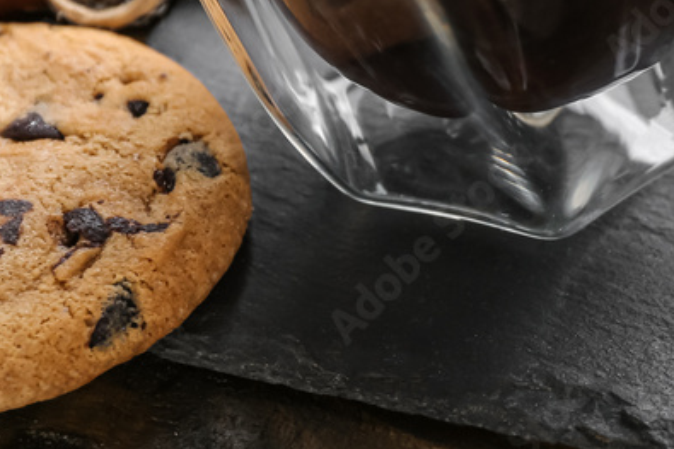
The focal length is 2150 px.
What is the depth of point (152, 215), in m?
0.230
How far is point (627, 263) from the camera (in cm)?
23.5
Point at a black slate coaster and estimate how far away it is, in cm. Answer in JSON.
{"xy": [577, 301], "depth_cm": 23.1}
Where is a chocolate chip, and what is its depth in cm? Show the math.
Pixel: (101, 226)
Edge pixels: (62, 226), (166, 227)
Span in pixels = √((166 - 62)² + (227 - 226)²) = 104 px
Physical span ≈ 1.1 cm
Depth = focal length · physical span / span in pixels = 2150 · 1.1 / 104 = 22.7 cm
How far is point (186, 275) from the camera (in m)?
0.226
